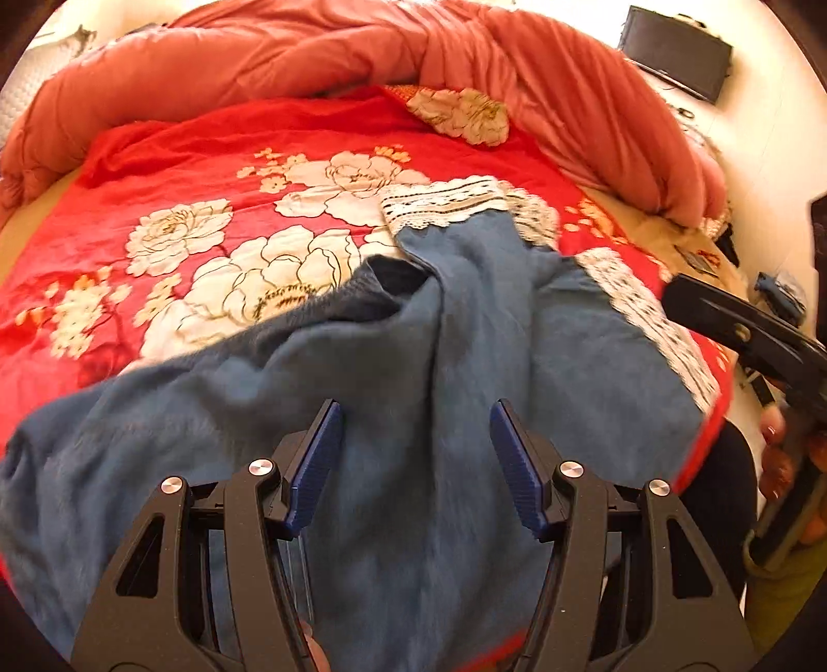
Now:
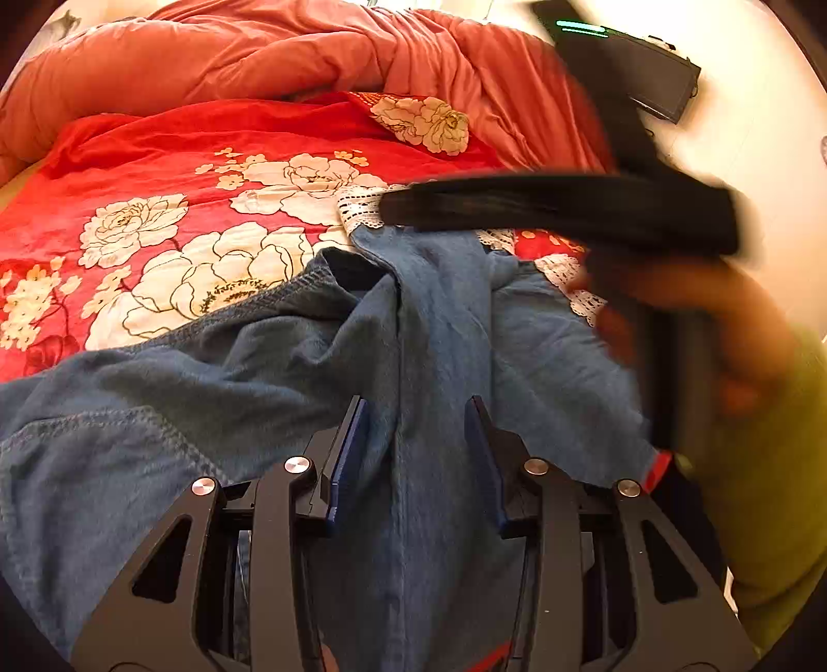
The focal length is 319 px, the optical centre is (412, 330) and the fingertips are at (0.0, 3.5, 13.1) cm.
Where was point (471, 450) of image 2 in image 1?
[498, 452]
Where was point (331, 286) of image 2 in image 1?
[377, 292]
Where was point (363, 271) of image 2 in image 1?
[408, 274]
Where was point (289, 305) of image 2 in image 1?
[337, 312]
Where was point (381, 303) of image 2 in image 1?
[424, 307]
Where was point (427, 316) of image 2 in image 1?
[467, 318]
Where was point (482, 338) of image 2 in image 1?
[521, 339]
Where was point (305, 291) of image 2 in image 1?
[352, 298]
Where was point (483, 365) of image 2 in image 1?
[520, 365]
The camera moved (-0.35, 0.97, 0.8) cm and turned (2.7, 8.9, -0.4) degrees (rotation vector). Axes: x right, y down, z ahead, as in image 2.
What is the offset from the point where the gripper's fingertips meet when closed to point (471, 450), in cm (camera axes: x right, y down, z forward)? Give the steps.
Same point in image 1: (498, 452)
Lens distortion: too large to triangulate
Estimated depth ≈ 10.8 cm
Right of the camera ≈ 2.1 cm
Down from the camera ≈ 4.3 cm
From the fingertips = (right, down, depth) - fingertips = (2.1, 4.3, 10.8) - (0.0, 3.5, 13.1) = (2.1, 0.8, -2.3) cm
Between the fingers? maybe
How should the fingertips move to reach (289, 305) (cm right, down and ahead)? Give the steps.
Same point in image 1: (337, 312)
Lens distortion: small
Corrected for the turn = (337, 312) rotated by (-2.7, -8.9, 0.4) degrees = (283, 326)
Disparity in y = 326 - 305 = 21 px
Pixels from centre = 326 - 330 = -4 px
Depth = (focal length · move down - pixels from centre · move ahead) / disparity = (319 · 0.97 - (-4) · 0.8) / 21 = (309.43 - (-3.2)) / 21 = 312.63 / 21 = 14.9 cm
Right of the camera ≈ -6.1 cm
Down from the camera ≈ -1.2 cm
From the fingertips = (right, down, depth) - fingertips = (-6.1, -1.2, 14.9) - (0.0, 3.5, 13.1) = (-6.1, -4.7, 1.8) cm
Between the fingers? no
